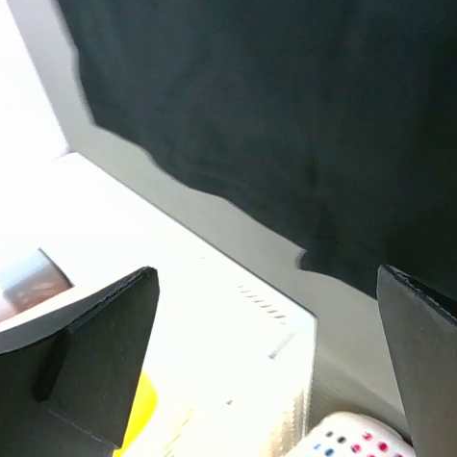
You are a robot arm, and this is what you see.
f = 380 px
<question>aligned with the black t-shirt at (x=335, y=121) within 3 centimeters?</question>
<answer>No.</answer>
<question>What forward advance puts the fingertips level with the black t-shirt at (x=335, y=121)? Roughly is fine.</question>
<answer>It's 4 centimeters.</answer>
